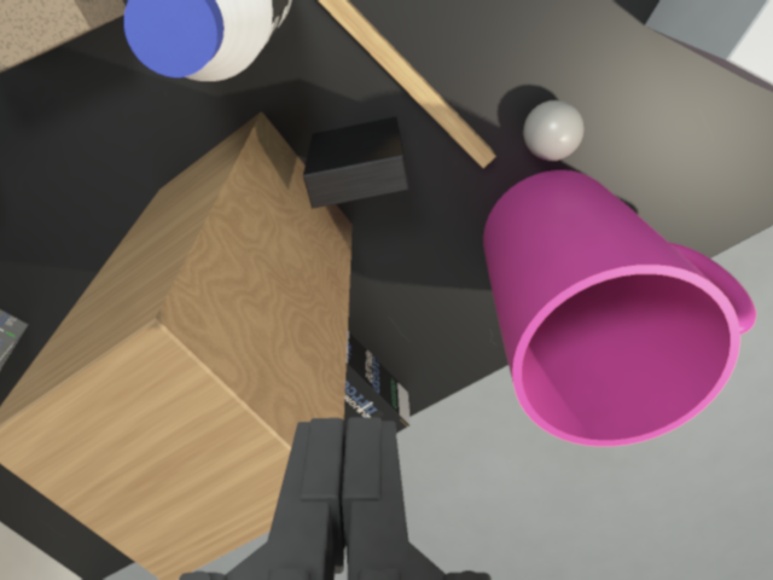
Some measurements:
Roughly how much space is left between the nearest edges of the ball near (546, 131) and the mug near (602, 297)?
Around 1.3 centimeters.
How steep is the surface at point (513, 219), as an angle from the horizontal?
Around 86°.
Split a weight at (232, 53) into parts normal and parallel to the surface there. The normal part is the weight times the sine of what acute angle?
Around 25°.
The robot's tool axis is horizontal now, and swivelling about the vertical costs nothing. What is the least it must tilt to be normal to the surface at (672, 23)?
Around 0°.
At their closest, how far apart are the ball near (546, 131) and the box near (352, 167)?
Around 6.7 centimeters.
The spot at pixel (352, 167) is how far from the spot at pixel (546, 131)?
Around 11.0 centimeters.
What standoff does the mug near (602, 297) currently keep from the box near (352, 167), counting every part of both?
Around 6.4 centimeters.
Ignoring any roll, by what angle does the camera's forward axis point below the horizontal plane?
Around 60°.
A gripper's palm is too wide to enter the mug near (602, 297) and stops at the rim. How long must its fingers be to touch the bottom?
Around 13.1 centimeters.
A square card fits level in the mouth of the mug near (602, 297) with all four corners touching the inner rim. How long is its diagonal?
Around 9.2 centimeters.
